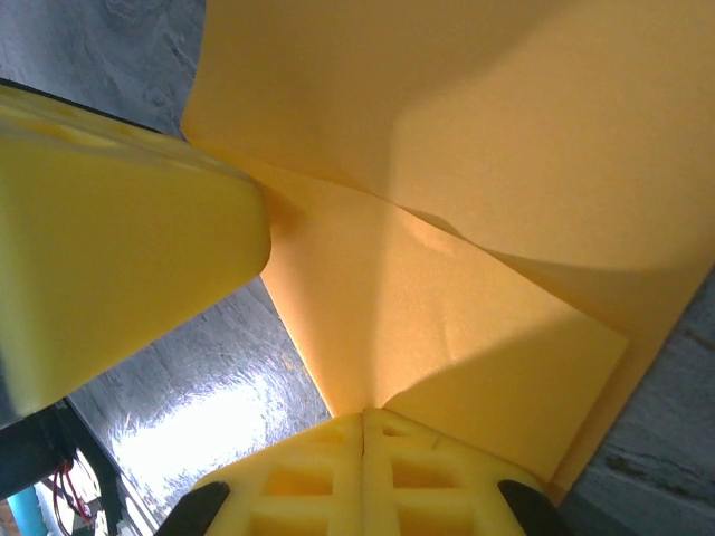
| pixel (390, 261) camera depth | 78 millimetres |
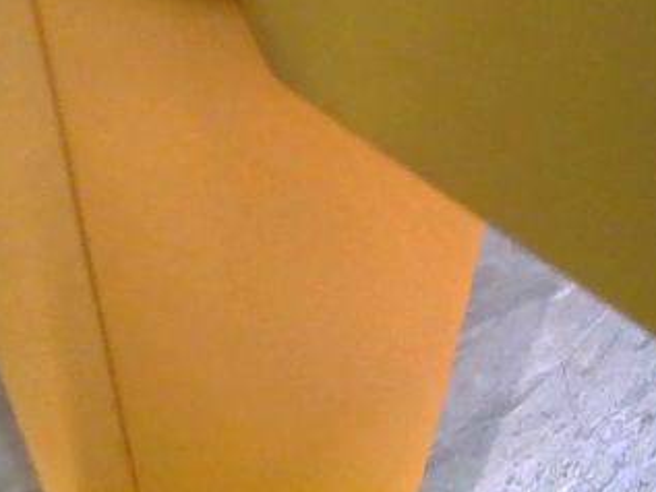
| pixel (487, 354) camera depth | 89 millimetres |
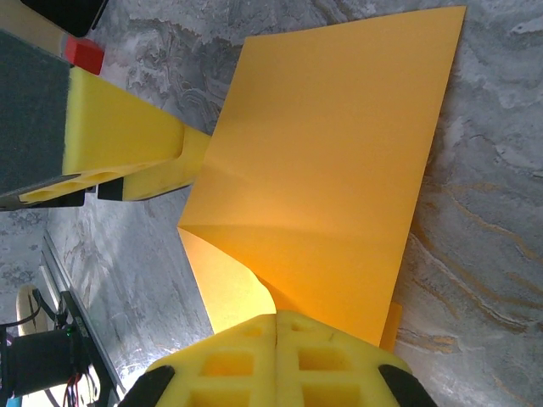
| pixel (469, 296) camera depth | 104 millimetres |
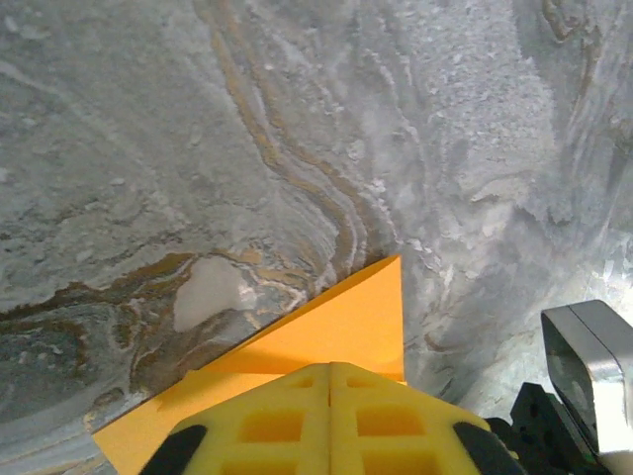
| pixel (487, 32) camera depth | 127 millimetres |
